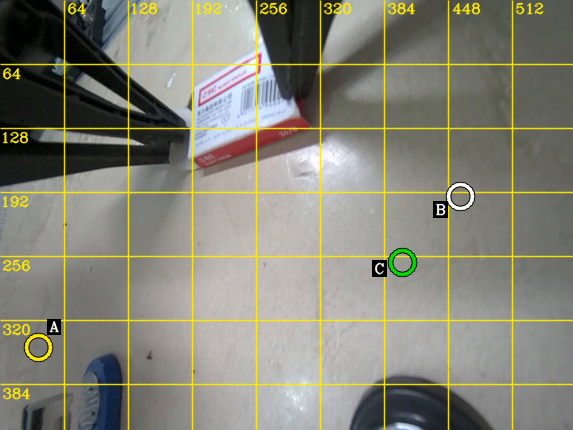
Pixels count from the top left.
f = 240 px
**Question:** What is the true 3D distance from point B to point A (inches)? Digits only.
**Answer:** 14.0

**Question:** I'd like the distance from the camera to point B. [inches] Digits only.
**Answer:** 2.6

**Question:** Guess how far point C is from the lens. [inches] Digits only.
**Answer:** 2.8

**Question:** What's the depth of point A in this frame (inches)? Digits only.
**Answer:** 9.3

